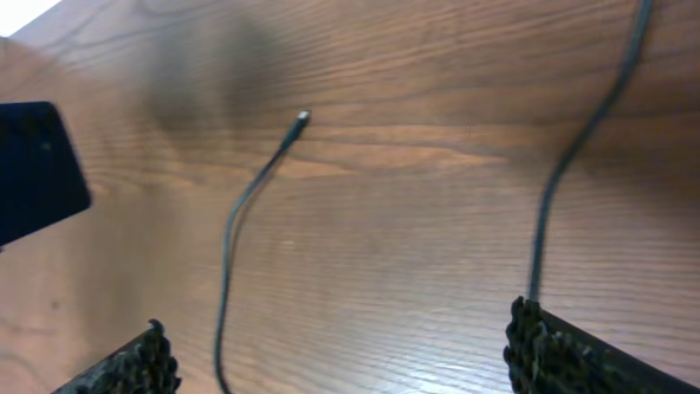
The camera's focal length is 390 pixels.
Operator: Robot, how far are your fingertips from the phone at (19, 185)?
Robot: About 23.0 cm from the phone at (19, 185).
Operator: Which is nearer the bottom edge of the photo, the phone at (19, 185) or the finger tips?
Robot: The finger tips are nearer the bottom of the photo than the phone at (19, 185).
